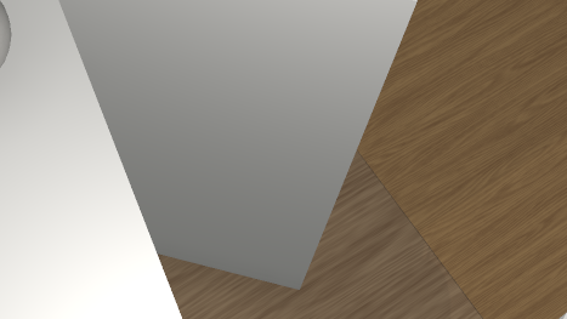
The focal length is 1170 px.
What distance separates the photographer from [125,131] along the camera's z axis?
1.055 m

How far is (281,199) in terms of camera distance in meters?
1.118

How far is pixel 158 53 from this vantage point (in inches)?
35.43

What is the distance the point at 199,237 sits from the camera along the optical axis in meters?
1.278

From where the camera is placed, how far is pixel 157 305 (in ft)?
2.159

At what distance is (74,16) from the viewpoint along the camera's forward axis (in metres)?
0.876

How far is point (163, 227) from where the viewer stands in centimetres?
127.7

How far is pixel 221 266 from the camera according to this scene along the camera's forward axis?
135.6 centimetres

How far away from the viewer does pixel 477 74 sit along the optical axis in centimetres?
224.1
